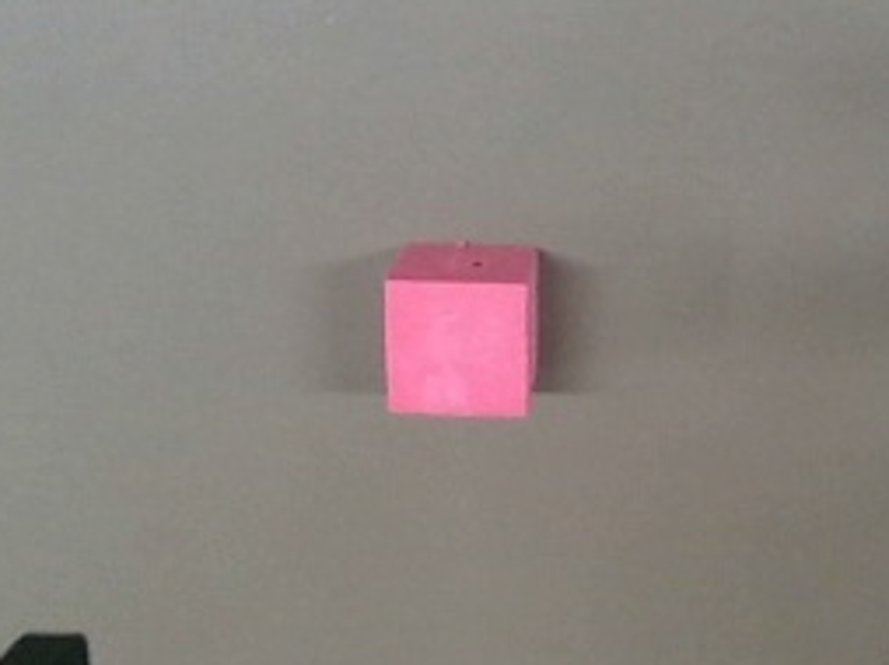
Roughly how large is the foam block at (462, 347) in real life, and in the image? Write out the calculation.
True size ≈ 7.3 cm
Opposite edges: (462, 246), (462, 414)
Size in the image = 414 - 246 = 168 px
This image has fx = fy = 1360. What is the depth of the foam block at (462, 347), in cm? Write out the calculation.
Distance = focal length * true size / size in the image = 1360 * 7.3 / 168 = 59.1 cm
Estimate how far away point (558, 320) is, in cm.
62.2
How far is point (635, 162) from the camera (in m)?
0.605
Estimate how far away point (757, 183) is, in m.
0.605
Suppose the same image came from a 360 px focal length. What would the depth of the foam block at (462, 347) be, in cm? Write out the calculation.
Distance = focal length * true size / size in the image = 360 * 7.3 / 168 = 15.6 cm
